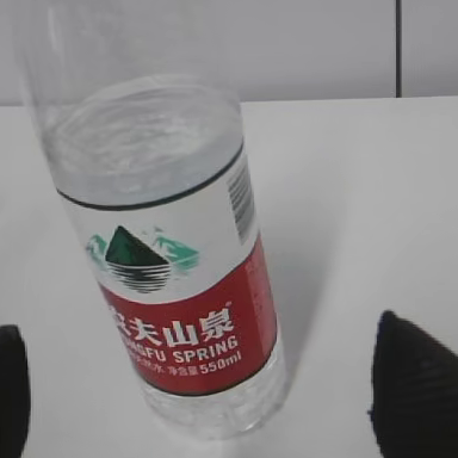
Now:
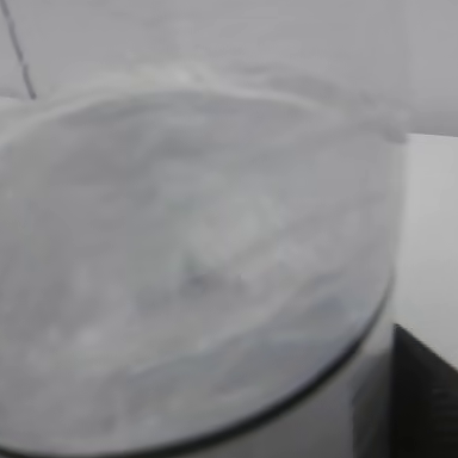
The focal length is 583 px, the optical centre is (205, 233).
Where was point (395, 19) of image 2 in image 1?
[264, 16]
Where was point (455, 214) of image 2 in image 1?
[318, 151]
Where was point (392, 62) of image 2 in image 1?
[267, 48]
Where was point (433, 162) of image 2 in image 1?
[303, 118]
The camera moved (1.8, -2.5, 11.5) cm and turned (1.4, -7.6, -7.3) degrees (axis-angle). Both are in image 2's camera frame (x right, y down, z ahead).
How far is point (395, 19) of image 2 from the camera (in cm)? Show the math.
Same point in image 1: (264, 16)
Lens distortion: small
Corrected for the turn = (264, 16) rotated by (-1.4, 7.6, 7.3) degrees = (370, 41)
Disparity in x = 370 − 395 = -25 px
Pixels from centre = 370 − 205 = 165 px
Depth = (focal length × move right − pixels from centre × move ahead) ÷ disparity = (583 × 1.8 − 165 × 11.5) ÷ (-25) = (1049.4 − 1897.5) ÷ (-25) = -848.1 ÷ (-25) = 33.9 cm
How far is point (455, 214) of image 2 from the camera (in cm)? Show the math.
Same point in image 1: (318, 151)
Lens distortion: small
Corrected for the turn = (318, 151) rotated by (-1.4, 7.6, 7.3) degrees = (409, 183)
Disparity in x = 409 − 455 = -46 px
Pixels from centre = 409 − 205 = 204 px
Depth = (focal length × move right − pixels from centre × move ahead) ÷ disparity = (583 × 1.8 − 204 × 11.5) ÷ (-46) = (1049.4 − 2346) ÷ (-46) = -1296.6 ÷ (-46) = 28.2 cm
